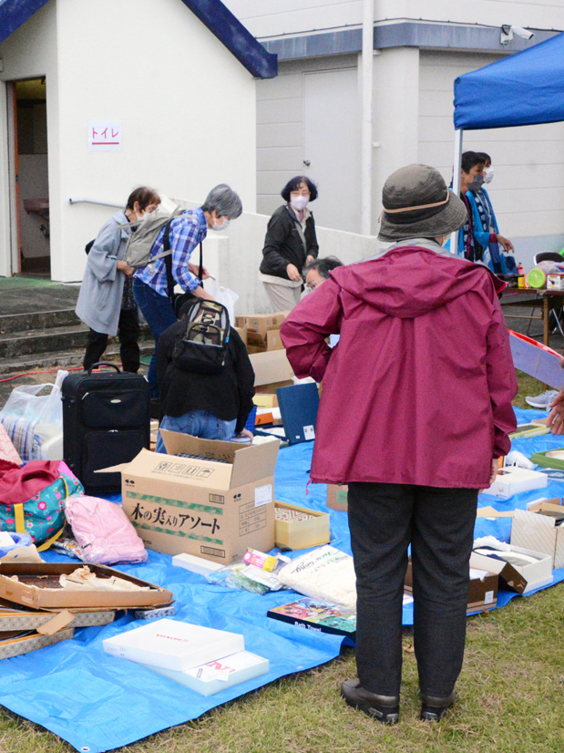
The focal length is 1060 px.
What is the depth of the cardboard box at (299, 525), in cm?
523.4
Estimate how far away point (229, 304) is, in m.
8.422
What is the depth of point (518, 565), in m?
4.652
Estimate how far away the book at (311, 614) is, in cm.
428.5
